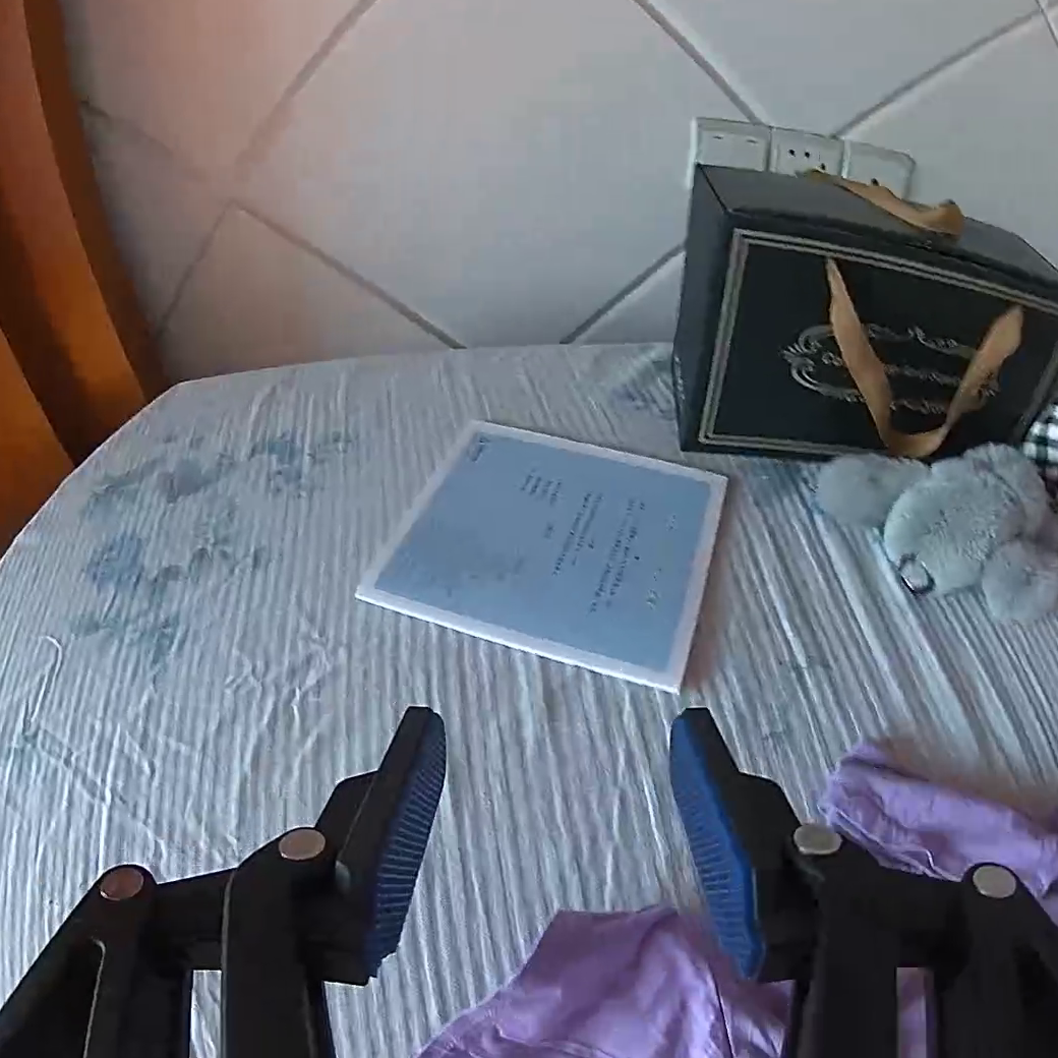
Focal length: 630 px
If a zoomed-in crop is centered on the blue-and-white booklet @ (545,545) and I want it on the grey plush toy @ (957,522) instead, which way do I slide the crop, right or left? Right.
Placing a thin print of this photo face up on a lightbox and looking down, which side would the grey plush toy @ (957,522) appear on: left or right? Right.
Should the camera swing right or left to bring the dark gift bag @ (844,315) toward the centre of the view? Right.
